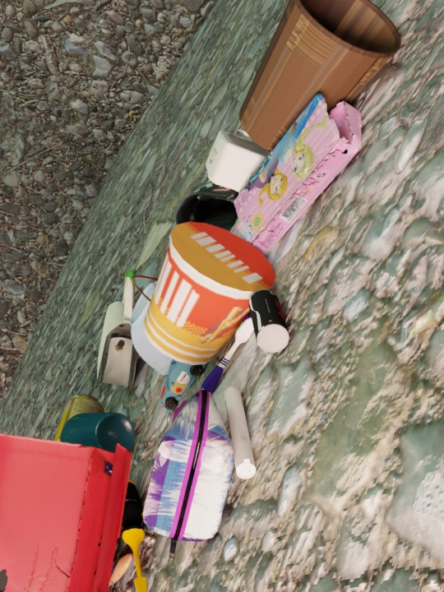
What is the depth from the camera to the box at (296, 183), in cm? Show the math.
Opposite edges: (351, 105), (245, 240)
Physical size across the view ≈ 19.6 cm
Size in pixels = √((351 − 245)² + (240 − 105)²) = 172 px
Focal length ≈ 750 px
Depth = focal length × physical size / size in pixels = 750 × 19.6 / 172 = 85.5 cm
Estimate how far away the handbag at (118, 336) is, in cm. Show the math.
Opposite edges: (128, 270), (122, 386)
Physical size across the view ≈ 18.5 cm
Size in pixels = √((128 − 122)² + (386 − 270)²) = 116 px
Depth = focal length × physical size / size in pixels = 750 × 18.5 / 116 = 119.6 cm
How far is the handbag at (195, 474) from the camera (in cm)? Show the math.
Opposite edges: (209, 392), (173, 541)
Physical size across the view ≈ 14.7 cm
Size in pixels = √((209 − 173)² + (541 − 392)²) = 153 px
Depth = focal length × physical size / size in pixels = 750 × 14.7 / 153 = 72.1 cm
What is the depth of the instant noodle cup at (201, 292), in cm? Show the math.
Opposite edges: (229, 230), (187, 364)
Physical size across the view ≈ 15.8 cm
Size in pixels = √((229 − 187)² + (364 − 230)²) = 140 px
Depth = focal length × physical size / size in pixels = 750 × 15.8 / 140 = 84.6 cm
